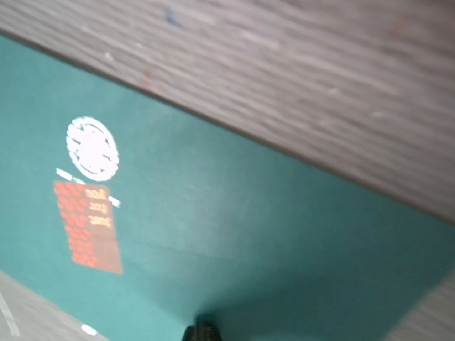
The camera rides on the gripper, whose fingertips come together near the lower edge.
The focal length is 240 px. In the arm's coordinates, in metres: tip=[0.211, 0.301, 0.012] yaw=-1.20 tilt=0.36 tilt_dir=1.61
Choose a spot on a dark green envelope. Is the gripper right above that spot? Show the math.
Dark green envelope: pixel (255, 241)
Where the gripper would land: (211, 335)
Error right in the picture ≈ 0.014 m
Error up in the picture ≈ 0.043 m
Picture right, in the arm's axes = (cos(yaw), sin(yaw)) = (cos(-1.20), sin(-1.20)) = (0.362, -0.932)
Picture up, in the arm's axes = (-sin(yaw), cos(yaw)) = (0.932, 0.362)
Move = error right · picture right + error up · picture up = 0.014 · (0.362, -0.932) + 0.043 · (0.932, 0.362) = (0.045, 0.003) m
New position = tip + move = (0.211, 0.301) + (0.045, 0.003) = (0.256, 0.304) m
Length of the move = √(0.045² + 0.003²) = 0.045 m
Lined up (within 0.02 m)? 0.045 ≥ 0.02, so no
